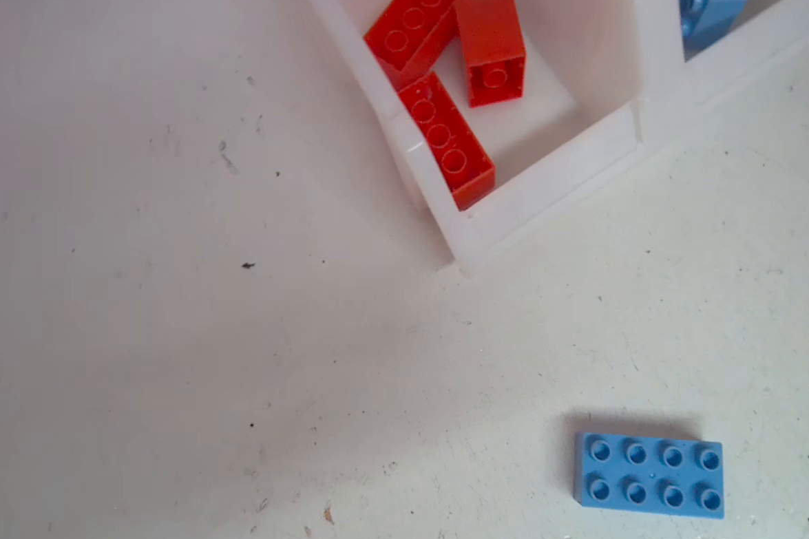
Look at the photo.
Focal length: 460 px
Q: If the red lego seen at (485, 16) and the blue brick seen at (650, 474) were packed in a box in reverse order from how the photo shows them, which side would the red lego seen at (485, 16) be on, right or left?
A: right
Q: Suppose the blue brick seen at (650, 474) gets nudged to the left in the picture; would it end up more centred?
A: yes
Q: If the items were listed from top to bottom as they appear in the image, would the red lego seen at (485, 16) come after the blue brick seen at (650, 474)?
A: no
